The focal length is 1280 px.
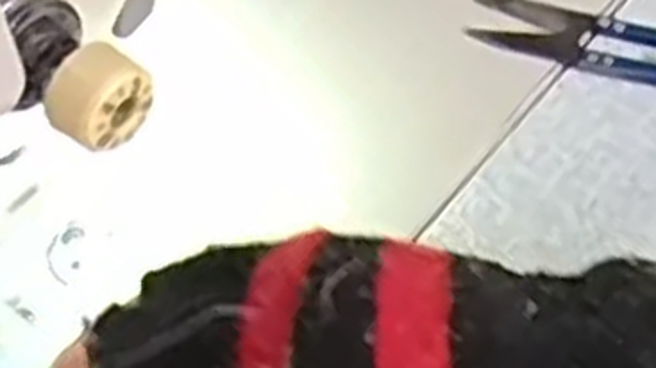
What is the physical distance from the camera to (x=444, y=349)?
28.1 cm

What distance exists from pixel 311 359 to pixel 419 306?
0.029 metres

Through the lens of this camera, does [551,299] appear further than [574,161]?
No

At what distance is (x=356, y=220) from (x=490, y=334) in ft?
0.322

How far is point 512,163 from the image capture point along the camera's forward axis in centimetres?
38.6

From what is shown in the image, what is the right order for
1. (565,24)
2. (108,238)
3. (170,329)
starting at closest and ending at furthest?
(170,329) → (108,238) → (565,24)

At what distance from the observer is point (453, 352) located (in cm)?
28.1

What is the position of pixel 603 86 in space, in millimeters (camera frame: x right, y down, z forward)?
(87, -31, 400)

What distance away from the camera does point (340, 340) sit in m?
0.277

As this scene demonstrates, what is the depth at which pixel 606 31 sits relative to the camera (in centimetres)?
41.2

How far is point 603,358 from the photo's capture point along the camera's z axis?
286 mm

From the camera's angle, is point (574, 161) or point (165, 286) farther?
point (574, 161)

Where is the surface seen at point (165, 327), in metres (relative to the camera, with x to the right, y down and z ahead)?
(-0.036, 0.032, 0.288)

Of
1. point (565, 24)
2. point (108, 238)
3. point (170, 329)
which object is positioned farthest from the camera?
point (565, 24)

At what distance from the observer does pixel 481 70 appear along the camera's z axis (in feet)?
1.334

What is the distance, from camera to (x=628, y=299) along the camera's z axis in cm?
29.9

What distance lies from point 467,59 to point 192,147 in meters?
0.094

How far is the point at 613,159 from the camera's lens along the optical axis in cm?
38.6

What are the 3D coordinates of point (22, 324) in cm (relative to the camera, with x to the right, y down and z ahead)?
(-8.4, 3.9, 35.6)

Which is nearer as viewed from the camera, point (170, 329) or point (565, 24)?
point (170, 329)

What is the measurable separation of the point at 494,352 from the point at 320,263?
44 mm

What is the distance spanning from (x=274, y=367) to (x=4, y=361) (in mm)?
104

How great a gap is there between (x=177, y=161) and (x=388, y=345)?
5.08 inches
